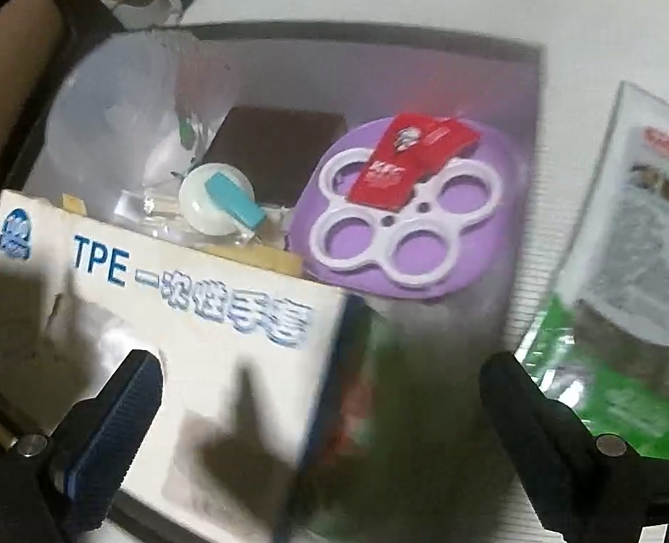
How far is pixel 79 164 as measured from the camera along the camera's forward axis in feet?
0.860

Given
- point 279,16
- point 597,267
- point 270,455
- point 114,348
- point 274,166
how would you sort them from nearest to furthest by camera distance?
point 270,455, point 114,348, point 597,267, point 274,166, point 279,16

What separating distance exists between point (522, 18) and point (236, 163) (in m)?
0.277

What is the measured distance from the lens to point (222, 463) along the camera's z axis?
19.0 cm

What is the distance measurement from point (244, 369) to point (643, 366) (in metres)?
0.237

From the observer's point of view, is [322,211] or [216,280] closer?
[216,280]

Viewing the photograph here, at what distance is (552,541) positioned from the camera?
0.218m

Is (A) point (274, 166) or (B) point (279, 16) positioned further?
(B) point (279, 16)

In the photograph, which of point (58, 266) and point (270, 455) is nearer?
point (270, 455)

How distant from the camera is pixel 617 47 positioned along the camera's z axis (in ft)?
0.940

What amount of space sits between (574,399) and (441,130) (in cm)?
18.8

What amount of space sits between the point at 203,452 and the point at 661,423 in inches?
10.64

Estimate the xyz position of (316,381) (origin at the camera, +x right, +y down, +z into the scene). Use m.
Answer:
(-0.007, 0.048, 0.188)

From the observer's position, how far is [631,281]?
0.238 metres

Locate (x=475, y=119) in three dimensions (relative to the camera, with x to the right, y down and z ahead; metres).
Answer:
(0.090, -0.095, 0.259)

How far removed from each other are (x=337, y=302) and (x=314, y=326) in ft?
0.048

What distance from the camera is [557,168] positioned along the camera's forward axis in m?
0.274

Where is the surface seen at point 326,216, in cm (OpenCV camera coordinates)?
(-0.4, -3.3, 26.4)

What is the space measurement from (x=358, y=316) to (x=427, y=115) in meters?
0.147

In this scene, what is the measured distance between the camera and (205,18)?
1.349ft

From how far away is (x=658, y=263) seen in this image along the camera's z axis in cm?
23.5

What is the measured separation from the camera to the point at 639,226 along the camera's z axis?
24.4 centimetres

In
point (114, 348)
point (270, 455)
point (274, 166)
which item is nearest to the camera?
point (270, 455)
